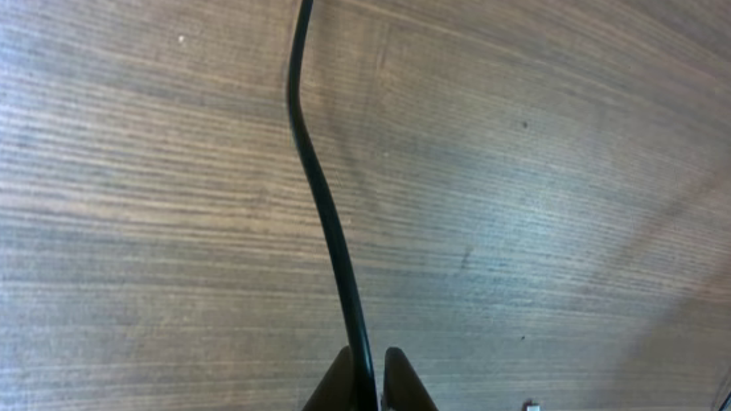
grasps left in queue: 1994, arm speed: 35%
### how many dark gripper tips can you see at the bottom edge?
Two

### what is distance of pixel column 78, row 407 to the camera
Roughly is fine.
roughly 16 cm

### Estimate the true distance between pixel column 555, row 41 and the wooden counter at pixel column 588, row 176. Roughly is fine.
roughly 7 cm

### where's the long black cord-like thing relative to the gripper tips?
It runs down the view to between the gripper tips at the bottom edge.

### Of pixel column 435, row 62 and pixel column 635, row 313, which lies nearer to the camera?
pixel column 435, row 62

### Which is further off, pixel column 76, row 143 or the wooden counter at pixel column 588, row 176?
the wooden counter at pixel column 588, row 176

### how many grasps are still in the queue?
1994 grasps

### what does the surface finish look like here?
It's brown with streaky wood-grain lines.

